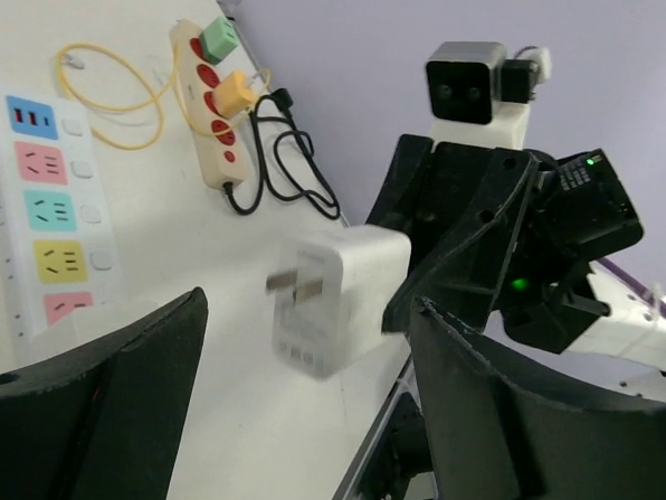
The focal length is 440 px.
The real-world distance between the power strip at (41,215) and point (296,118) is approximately 56.6 centimeters.
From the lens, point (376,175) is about 78.9 centimeters away.
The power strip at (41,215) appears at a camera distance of 32.2 centimeters.
